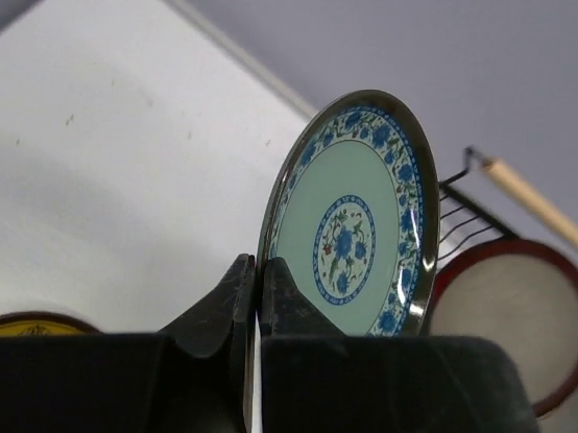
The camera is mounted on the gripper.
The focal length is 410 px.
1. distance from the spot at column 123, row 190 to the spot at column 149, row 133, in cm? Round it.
7 cm
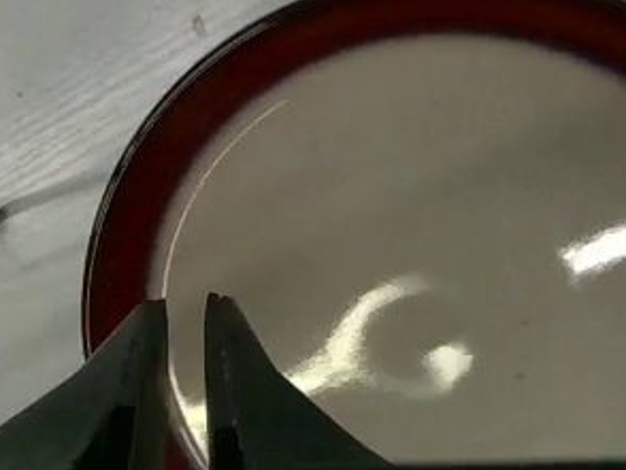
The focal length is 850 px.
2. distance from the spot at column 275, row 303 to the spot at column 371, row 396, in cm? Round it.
4 cm
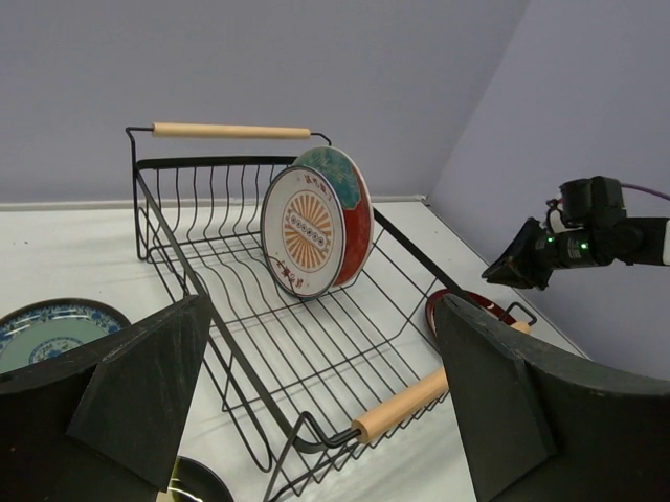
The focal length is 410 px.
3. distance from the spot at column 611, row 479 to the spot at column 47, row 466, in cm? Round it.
9 cm
